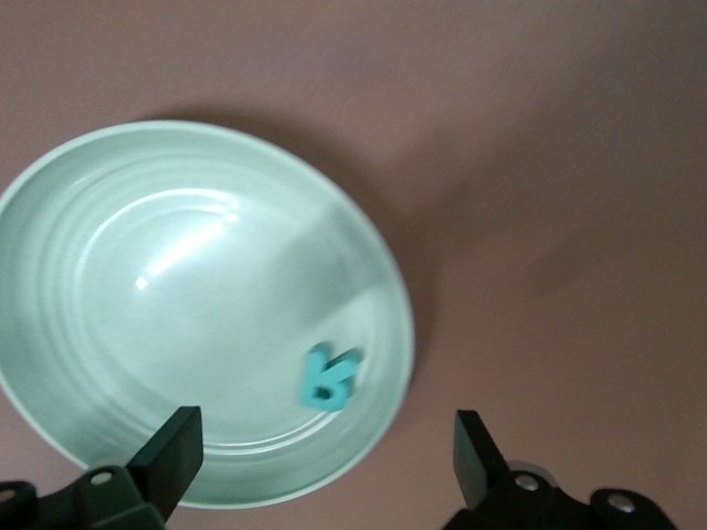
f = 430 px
### how much to nudge the hand left or right for the mint green plate @ <180, 258>
(Unit: centimeters)
left: 7.5

### Where along the depth axis is the mint green plate @ <180, 258>, counting from the camera (centimeters)? Leave out the unit.
20.6

### Up or down, in the image from the gripper's camera, to point the fingers at the mint green plate @ <180, 258>?
up

